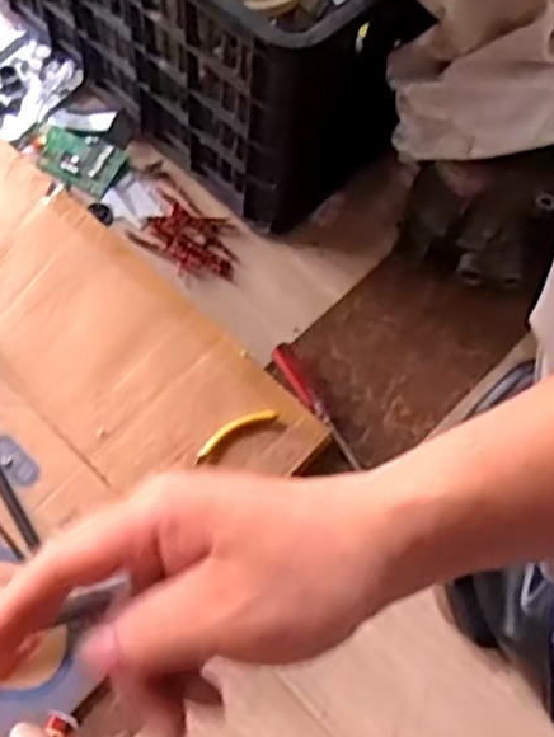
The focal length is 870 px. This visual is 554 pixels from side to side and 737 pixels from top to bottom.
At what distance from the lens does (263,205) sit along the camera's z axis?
84.7cm

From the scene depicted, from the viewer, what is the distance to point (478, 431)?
0.32 meters

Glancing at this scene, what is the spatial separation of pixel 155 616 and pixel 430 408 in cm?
59.4

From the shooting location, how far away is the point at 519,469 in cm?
30.8

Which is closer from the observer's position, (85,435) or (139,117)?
(85,435)

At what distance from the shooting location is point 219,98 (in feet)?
2.59

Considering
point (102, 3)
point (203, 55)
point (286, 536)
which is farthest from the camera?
point (102, 3)

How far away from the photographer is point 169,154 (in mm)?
915

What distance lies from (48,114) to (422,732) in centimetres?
70.2

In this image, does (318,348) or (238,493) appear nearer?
(238,493)

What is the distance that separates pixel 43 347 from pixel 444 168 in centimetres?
40.0

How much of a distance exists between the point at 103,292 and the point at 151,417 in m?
0.13

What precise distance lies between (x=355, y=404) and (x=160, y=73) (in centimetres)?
37.2

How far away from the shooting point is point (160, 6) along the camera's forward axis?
736mm

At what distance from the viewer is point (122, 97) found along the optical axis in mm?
923

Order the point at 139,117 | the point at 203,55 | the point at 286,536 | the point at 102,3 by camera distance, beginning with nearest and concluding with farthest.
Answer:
the point at 286,536, the point at 203,55, the point at 102,3, the point at 139,117

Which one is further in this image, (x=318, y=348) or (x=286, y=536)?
(x=318, y=348)

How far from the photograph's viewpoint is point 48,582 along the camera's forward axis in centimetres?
29.0

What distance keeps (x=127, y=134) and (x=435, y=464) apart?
2.313ft

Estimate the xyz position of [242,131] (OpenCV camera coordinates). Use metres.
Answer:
(-0.032, -0.218, 0.780)

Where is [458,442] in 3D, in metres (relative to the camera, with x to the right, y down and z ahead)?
(0.063, 0.025, 0.317)

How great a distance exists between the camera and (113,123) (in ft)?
3.01

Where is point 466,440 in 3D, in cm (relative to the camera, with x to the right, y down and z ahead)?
(6.6, 2.5, 31.8)
